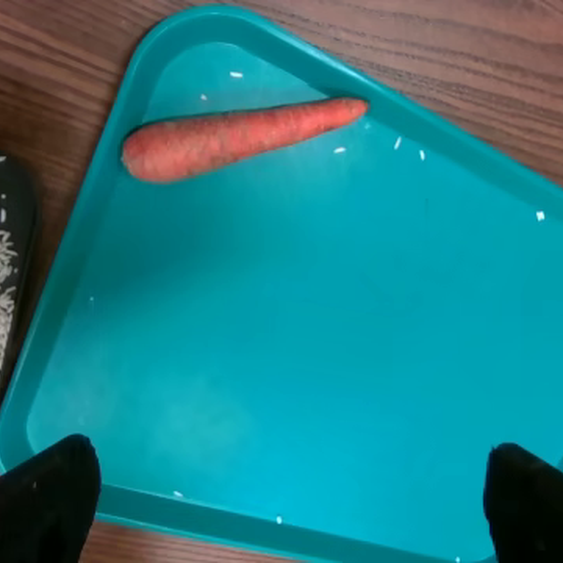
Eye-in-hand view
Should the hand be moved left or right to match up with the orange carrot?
Left, that's it.
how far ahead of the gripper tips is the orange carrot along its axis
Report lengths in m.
Something like 0.186 meters.
